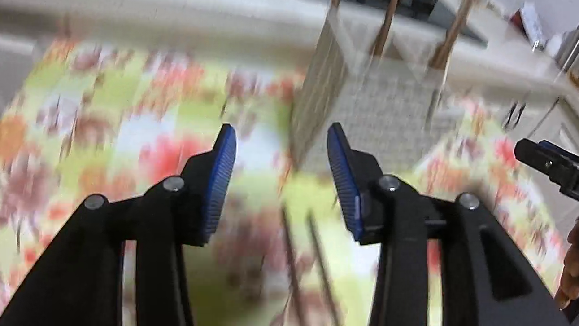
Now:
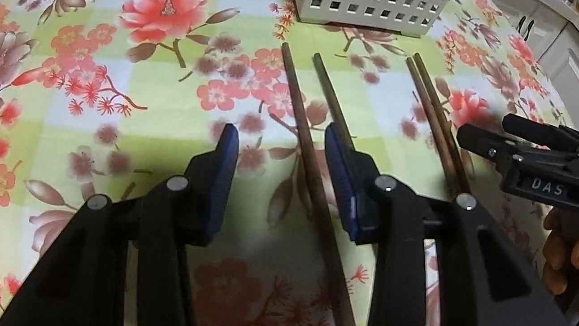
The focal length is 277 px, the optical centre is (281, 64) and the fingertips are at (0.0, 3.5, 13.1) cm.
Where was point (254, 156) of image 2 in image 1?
[257, 297]
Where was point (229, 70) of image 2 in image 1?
[238, 228]
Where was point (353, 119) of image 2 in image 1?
[336, 264]
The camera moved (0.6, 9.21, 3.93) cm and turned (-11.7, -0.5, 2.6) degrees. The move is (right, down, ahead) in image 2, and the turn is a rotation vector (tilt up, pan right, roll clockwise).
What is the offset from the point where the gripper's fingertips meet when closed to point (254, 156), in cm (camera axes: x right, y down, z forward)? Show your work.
Same point in image 1: (257, 297)
Lens distortion: too large to triangulate
Depth ≈ 15.0 cm
Right of the camera ≈ -1.6 cm
Down from the camera ≈ 5.3 cm
Offset = (right, down, depth) - fingertips = (-1.6, 5.3, 15.0) - (0.0, 3.5, 13.1) = (-1.6, 1.8, 1.9) cm
Between the fingers? no
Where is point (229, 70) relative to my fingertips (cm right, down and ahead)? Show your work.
Same point in image 1: (238, 228)
Lens distortion: too large to triangulate
Depth ≈ 18.9 cm
Right of the camera = (x - centre x) · depth / focal length = (229 - 281) · 18.9 / 277 = -3.5 cm
Down from the camera = (y - centre y) · depth / focal length = (70 - 64) · 18.9 / 277 = 0.4 cm
Offset = (right, down, depth) - fingertips = (-3.5, 0.4, 18.9) - (0.0, 3.5, 13.1) = (-3.5, -3.1, 5.8) cm
Between the fingers? no
